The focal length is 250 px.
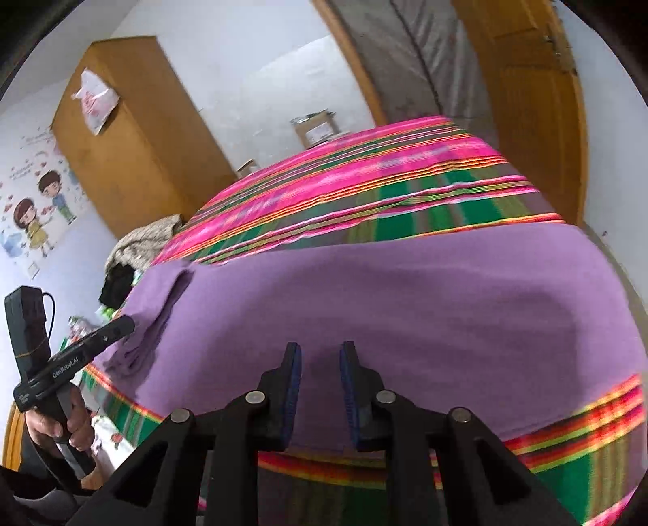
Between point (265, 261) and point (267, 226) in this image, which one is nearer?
point (265, 261)

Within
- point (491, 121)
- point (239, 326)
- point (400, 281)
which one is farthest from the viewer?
point (491, 121)

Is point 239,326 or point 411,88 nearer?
point 239,326

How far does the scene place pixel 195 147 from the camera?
116.0 centimetres

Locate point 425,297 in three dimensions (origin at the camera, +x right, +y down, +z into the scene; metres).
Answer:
(0.060, 0.008, 0.133)

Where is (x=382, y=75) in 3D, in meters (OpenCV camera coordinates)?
(0.385, -1.305, 1.102)

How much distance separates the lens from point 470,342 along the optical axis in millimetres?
104

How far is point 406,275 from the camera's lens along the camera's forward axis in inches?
5.84

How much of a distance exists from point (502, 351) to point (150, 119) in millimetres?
1512

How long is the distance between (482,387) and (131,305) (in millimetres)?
440

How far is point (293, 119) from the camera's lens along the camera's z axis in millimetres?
1209

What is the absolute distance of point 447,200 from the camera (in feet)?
0.669

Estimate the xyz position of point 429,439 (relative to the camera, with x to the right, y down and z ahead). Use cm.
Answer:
(3.5, 4.9, 6.2)

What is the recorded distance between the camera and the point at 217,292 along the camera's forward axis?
0.228m

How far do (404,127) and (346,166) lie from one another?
0.246 m

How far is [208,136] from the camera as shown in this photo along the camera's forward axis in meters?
1.263

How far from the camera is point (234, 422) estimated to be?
0.064m

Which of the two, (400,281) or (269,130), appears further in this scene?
(269,130)

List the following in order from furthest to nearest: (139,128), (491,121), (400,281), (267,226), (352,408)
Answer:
(491,121), (139,128), (267,226), (400,281), (352,408)

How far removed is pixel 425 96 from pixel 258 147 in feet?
3.721

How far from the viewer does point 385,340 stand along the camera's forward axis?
126 millimetres

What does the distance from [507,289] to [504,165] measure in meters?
0.204

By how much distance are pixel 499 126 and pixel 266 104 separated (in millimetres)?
1481
